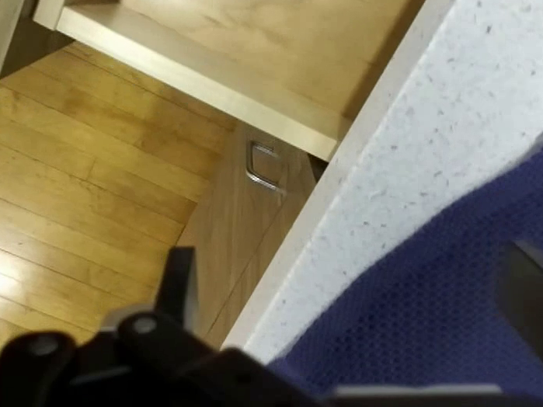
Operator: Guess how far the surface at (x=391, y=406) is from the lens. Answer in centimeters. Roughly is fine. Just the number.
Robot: 9
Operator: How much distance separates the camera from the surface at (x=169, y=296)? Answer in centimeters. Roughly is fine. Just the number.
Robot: 13
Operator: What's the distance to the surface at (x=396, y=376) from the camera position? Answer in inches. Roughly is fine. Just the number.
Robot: 11
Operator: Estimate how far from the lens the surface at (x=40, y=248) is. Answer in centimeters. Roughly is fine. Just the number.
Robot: 122
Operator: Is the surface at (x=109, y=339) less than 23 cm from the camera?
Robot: Yes.
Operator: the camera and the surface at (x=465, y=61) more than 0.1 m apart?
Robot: Yes.
